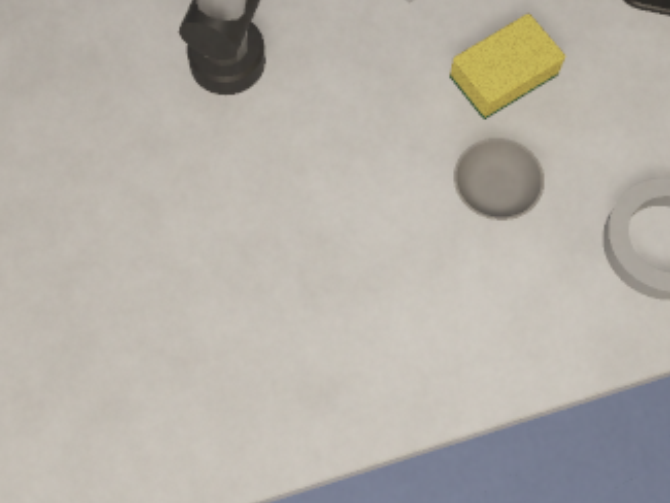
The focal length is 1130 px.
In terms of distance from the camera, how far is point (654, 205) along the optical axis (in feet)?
3.614

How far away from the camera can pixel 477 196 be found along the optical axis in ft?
3.612

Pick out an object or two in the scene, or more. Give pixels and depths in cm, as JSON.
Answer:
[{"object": "bowl", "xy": [499, 178], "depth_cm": 110.8}, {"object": "sponge", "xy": [506, 66], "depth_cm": 111.2}]

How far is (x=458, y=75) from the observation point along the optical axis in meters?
1.126

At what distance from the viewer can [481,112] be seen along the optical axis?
44.38 inches
